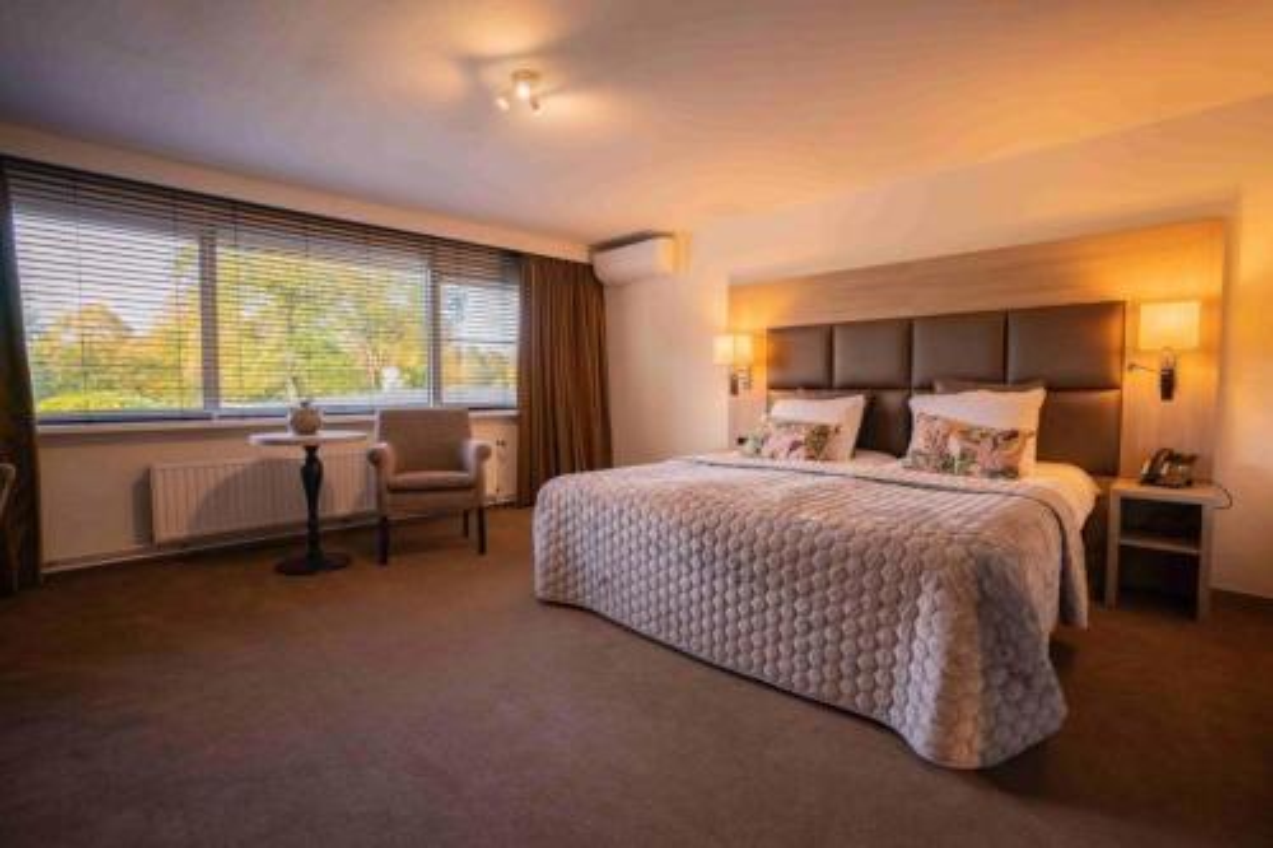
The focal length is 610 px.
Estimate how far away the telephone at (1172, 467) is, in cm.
278.1
